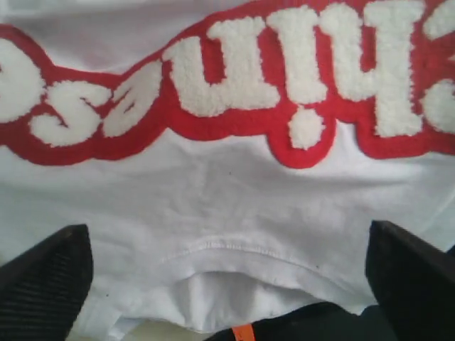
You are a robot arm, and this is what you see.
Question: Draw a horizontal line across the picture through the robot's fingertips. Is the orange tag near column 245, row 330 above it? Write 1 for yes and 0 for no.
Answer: 0

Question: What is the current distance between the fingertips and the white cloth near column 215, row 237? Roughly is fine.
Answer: approx 3 in

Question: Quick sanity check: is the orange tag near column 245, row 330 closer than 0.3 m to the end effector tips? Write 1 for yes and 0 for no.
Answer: 1

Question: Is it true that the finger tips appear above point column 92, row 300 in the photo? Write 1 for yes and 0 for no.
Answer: 1

